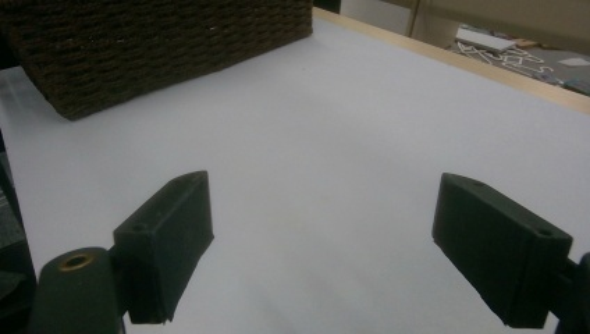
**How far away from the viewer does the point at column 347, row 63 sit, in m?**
About 0.430 meters from the camera.

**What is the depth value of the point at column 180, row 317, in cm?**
Its depth is about 18.3 centimeters.

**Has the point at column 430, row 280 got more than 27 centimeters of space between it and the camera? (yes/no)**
no

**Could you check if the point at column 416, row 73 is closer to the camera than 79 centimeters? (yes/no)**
yes

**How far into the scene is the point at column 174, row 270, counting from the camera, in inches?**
Looks like 3.0 inches.

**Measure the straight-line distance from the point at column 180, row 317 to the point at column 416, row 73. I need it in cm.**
I'd say 39.1 centimeters.

